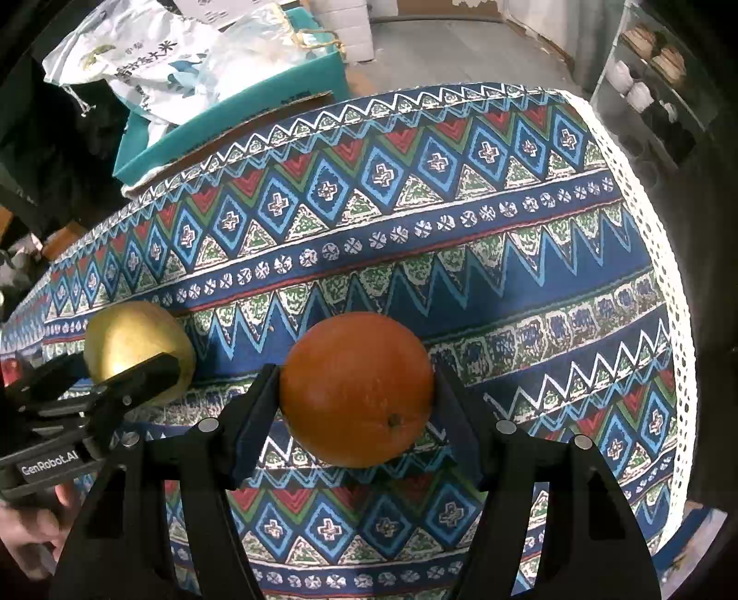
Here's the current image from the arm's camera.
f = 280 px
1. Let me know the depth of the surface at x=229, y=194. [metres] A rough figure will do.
0.18
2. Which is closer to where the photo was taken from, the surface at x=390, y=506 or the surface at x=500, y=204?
surface at x=390, y=506
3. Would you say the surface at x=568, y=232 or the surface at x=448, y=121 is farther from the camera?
surface at x=448, y=121
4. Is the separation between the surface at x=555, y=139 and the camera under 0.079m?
No.
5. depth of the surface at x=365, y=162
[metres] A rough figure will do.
0.17
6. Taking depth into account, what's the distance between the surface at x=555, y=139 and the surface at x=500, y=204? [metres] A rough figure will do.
0.08
